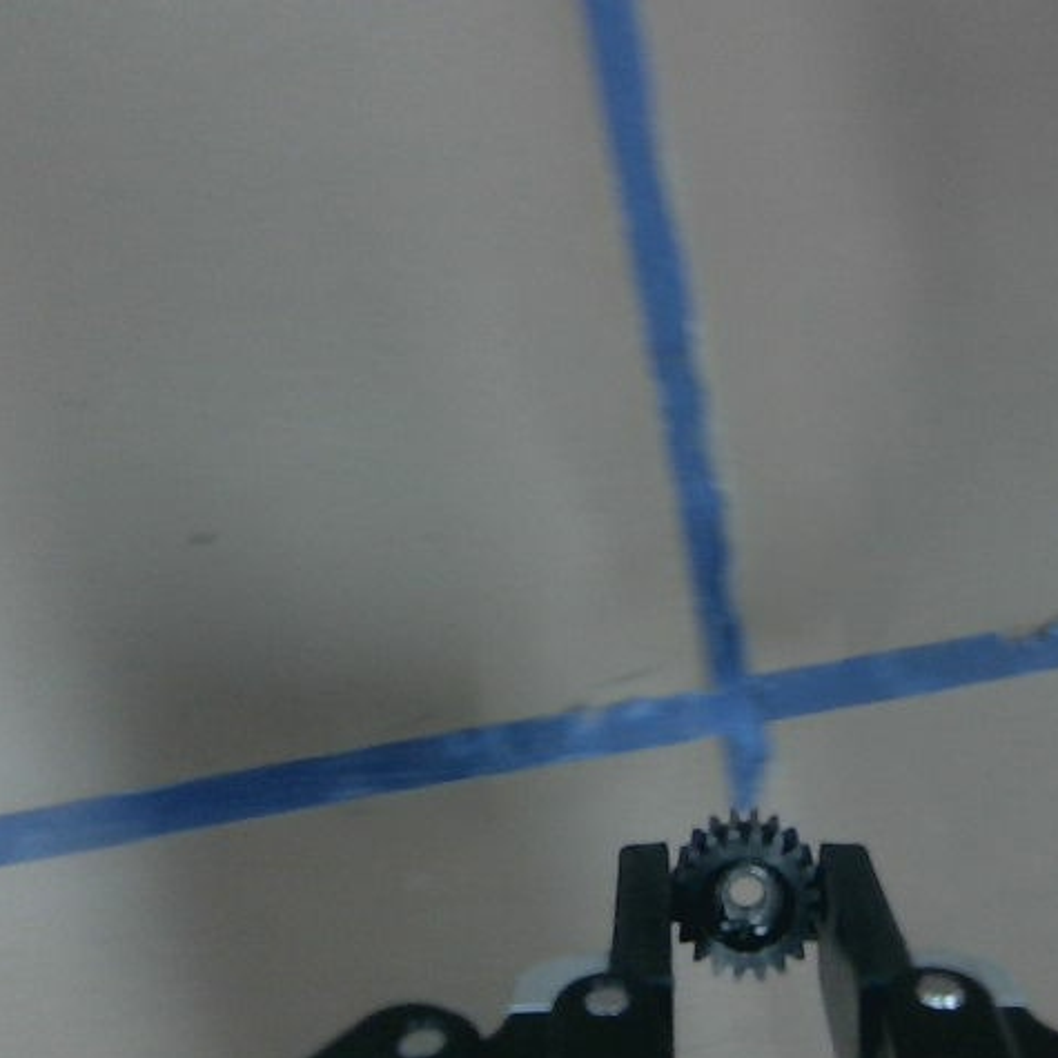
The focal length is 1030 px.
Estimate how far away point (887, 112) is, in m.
0.191
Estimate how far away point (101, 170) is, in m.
0.182
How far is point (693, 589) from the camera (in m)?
0.202
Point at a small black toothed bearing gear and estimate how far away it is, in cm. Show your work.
Position in the image: (742, 878)
Edges: (673, 894), (818, 894)
Span in pixels = 818 − 673 = 145 px
Actual span ≈ 2.0 cm
Distance = focal length × actual span ÷ span in pixels = 1030 × 2.0 ÷ 145 = 14.2 cm
